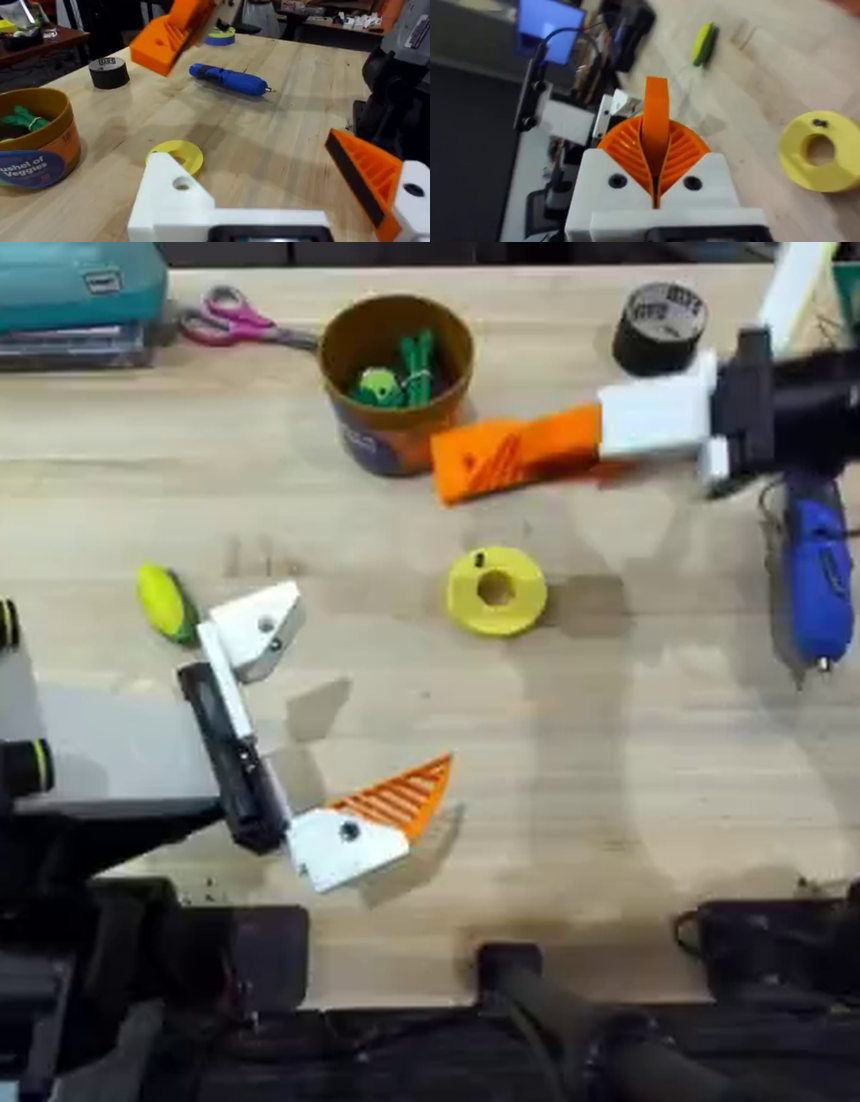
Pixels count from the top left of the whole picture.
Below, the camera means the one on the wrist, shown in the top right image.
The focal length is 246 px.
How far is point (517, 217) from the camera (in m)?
2.183
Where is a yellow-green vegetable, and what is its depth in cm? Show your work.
Position in the image: (705, 41)
Edges: (698, 66), (710, 22)
Size in pixels = sqrt((710 - 698)^2 + (66 - 22)^2) = 46 px
Actual size: about 9.0 cm
Depth = focal length * actual size / size in pixels = 246 * 9.0 / 46 = 48.1 cm
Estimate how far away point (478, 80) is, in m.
3.099
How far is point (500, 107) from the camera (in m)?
2.946
